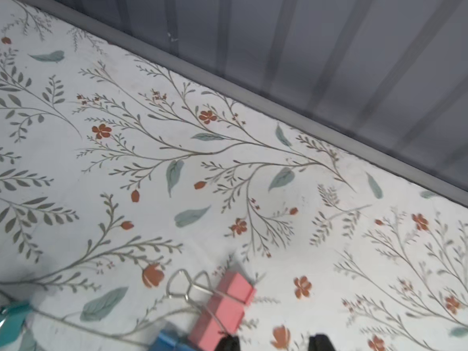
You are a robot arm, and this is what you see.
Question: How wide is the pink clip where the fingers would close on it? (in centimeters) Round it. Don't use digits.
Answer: three centimetres

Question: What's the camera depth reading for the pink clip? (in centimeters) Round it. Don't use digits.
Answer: nineteen centimetres

